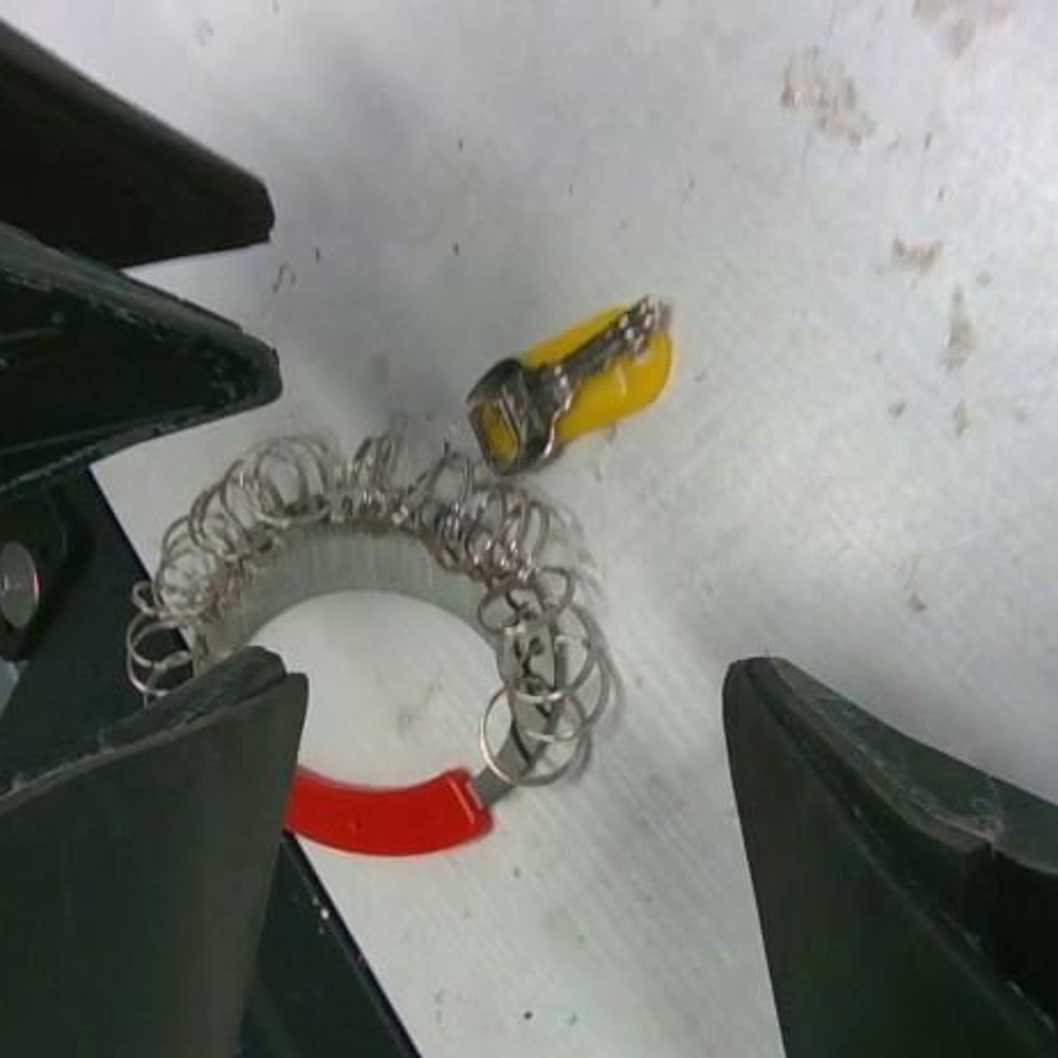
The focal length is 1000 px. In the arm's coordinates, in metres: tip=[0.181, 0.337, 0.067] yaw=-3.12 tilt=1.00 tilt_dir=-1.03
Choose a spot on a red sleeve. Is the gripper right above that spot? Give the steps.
Red sleeve: at (379, 807)
Going straight down, the gripper lands at: (705, 627)
Error right in the picture ≈ -0.093 m
Error up in the picture ≈ -0.054 m
Picture right, in the arm's axes = (cos(yaw), sin(yaw)) = (cos(-3.12), sin(-3.12)) = (-1.000, -0.022)
Picture up, in the arm's axes = (-sin(yaw), cos(yaw)) = (0.022, -1.000)
Move = error right × picture right + error up × picture up = -0.093 × (-1.000, -0.022) + (-0.054) × (0.022, -1.000) = (0.092, 0.056) m
Goal = tip + move = (0.181, 0.337) + (0.092, 0.056) = (0.273, 0.393) m
Length of the move = √(0.092² + 0.056²) = 0.108 m
Lined up (within 0.02 m)? 0.108 ≥ 0.02, so no
